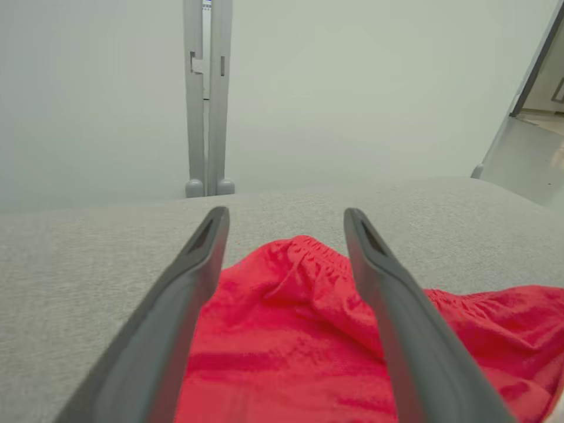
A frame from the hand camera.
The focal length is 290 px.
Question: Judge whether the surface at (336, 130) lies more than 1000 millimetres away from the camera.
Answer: no

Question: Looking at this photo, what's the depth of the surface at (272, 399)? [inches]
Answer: I'd say 6.2 inches.

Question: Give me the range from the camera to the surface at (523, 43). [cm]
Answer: That's 77.7 centimetres.

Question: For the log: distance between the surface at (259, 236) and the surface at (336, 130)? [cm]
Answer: Just about 48.7 centimetres.

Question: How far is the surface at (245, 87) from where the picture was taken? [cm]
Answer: Around 57.1 centimetres.

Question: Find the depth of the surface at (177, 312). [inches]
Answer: Its depth is about 2.7 inches.

